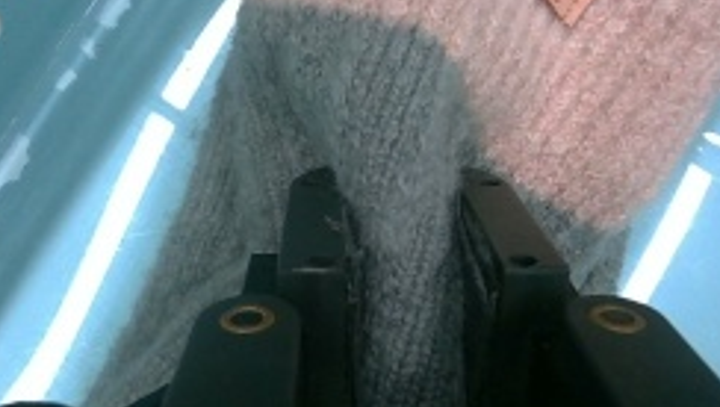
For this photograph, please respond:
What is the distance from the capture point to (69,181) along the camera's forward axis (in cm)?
14.1

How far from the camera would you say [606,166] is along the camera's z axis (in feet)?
0.368

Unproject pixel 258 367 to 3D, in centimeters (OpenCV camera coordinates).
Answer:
(-1.0, 1.7, 6.5)

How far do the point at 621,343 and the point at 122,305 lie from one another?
0.350 feet

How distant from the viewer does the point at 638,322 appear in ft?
0.234

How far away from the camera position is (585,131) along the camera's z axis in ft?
0.360

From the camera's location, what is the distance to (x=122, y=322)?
0.138 metres

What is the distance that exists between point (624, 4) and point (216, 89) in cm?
8.2

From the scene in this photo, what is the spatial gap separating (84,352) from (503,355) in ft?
0.320

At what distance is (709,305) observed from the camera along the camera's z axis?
0.449ft

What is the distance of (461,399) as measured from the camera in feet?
0.283

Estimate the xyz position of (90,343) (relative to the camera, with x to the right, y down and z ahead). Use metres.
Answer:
(-0.059, 0.031, 0.137)

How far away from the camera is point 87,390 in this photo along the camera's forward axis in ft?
0.446

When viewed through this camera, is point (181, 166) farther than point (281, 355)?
Yes

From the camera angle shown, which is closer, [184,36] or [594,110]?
[594,110]

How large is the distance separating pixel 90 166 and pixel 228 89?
39 millimetres

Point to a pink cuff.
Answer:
(509,57)

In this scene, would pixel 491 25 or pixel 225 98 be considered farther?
pixel 225 98
